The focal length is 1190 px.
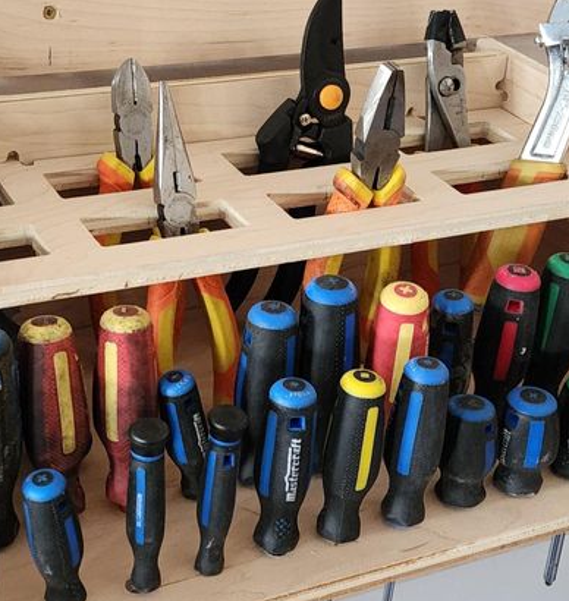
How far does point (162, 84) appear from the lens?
2.86ft

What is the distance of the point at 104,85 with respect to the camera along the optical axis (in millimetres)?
1024

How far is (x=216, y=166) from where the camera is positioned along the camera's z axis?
954mm

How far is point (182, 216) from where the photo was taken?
2.83 feet

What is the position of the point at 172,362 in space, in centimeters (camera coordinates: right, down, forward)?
(-9, 5, 94)

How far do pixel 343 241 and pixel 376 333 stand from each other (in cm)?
10

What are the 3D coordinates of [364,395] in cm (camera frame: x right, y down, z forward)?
(6, 7, 83)

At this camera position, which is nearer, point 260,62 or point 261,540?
point 261,540

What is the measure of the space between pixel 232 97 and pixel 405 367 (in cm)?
30

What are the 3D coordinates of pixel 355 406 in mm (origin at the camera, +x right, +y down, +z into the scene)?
(49, 74, 831)

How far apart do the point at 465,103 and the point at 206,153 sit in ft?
0.78

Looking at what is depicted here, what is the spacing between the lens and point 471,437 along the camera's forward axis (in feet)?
2.96

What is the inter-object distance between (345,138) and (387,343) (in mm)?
189

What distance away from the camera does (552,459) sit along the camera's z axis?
0.98 metres

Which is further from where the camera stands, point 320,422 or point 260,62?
point 260,62

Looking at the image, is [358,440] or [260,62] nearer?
[358,440]

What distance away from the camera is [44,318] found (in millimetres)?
816

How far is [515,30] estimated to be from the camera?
1.17 meters

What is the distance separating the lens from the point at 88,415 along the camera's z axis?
860mm

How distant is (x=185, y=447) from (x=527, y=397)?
0.90 ft

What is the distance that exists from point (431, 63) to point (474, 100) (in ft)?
0.41
